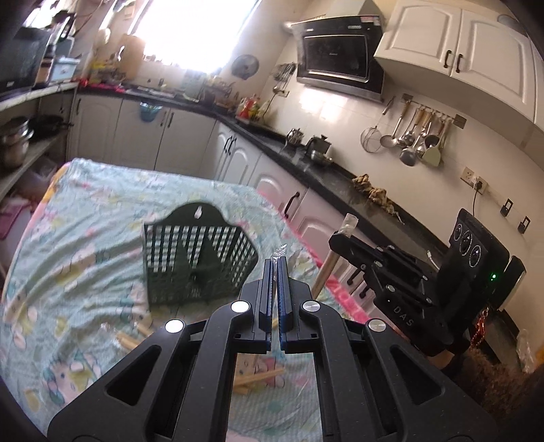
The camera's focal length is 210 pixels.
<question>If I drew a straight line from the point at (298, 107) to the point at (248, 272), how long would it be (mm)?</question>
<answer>My estimate is 1720 mm.</answer>
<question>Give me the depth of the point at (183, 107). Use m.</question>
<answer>I'd say 1.381 m.</answer>
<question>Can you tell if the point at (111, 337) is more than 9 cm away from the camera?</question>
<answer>Yes</answer>
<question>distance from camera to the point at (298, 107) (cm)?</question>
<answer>166.7 cm or so.</answer>
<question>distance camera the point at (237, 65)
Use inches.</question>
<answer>It's roughly 70.4 in from the lens.</answer>
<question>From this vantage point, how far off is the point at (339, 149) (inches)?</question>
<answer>It's roughly 52.2 in from the lens.</answer>
